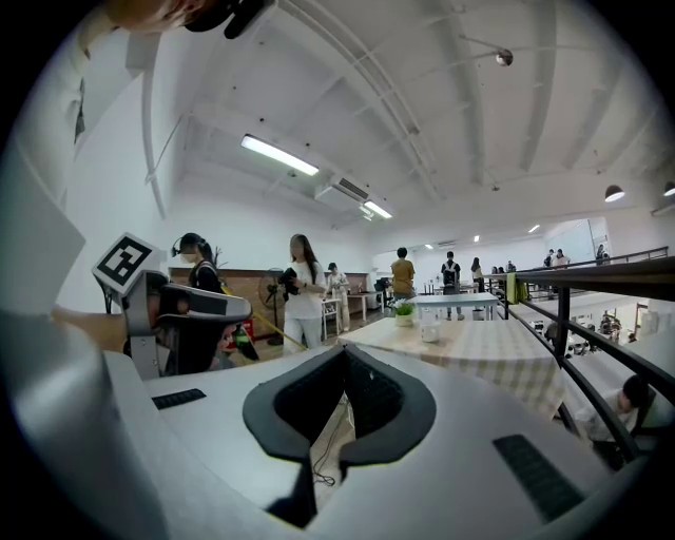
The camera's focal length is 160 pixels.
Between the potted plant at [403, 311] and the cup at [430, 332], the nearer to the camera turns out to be the cup.
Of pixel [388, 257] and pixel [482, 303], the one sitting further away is pixel [388, 257].
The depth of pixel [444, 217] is 3.39 m.
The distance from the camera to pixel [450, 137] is 1.70 m.
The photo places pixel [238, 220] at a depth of 2.33 m.
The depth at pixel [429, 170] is 2.40 m.
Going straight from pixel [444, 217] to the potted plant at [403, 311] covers 3.67 m.
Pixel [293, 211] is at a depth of 3.11 m.
